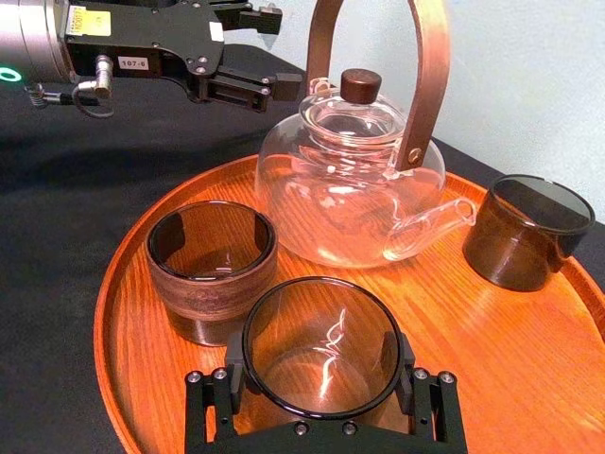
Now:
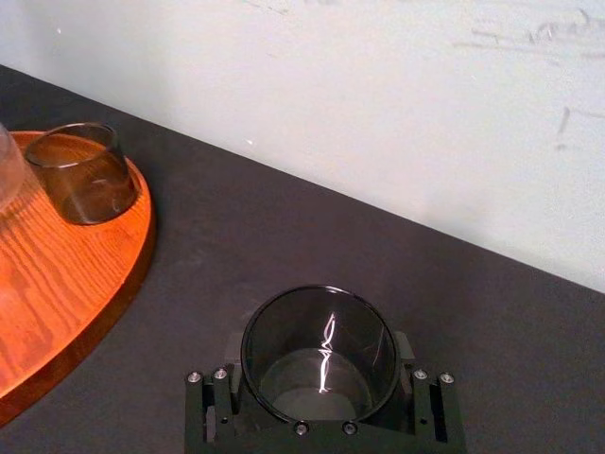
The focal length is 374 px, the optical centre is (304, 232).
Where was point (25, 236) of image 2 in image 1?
[443, 281]
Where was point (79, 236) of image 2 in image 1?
[506, 300]
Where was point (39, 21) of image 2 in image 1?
[397, 46]
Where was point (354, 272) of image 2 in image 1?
out of view
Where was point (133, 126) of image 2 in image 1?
[478, 169]
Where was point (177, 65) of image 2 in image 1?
[589, 122]
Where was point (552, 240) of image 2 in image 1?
out of view
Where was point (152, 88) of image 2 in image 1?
[524, 136]
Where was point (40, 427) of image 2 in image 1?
out of view
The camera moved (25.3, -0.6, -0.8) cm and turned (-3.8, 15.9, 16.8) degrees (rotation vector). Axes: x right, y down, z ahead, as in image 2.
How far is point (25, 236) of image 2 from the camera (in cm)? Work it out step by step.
Match in image 1: (443, 281)
Lens distortion: small
Without the rotation = (443, 281) rotated by (3.8, -15.9, -16.8) degrees = (338, 229)
Shift in x = 338 - 25 = 313 px
Pixels from centre = 338 - 304 = 34 px
Depth = (focal length * move right - pixels from centre * move ahead) / shift = (374 * 25.3 - 34 * (-0.8)) / 313 = (9462.2 - (-27.2)) / 313 = 9489.4 / 313 = 30.3 cm
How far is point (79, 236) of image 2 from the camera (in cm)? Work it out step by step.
Match in image 1: (506, 300)
Lens distortion: small
Without the rotation = (506, 300) rotated by (3.8, -15.9, -16.8) degrees = (393, 229)
Shift in x = 393 - 79 = 314 px
Pixels from centre = 393 - 304 = 89 px
Depth = (focal length * move right - pixels from centre * move ahead) / shift = (374 * 25.3 - 89 * (-0.8)) / 314 = (9462.2 - (-71.2)) / 314 = 9533.4 / 314 = 30.4 cm
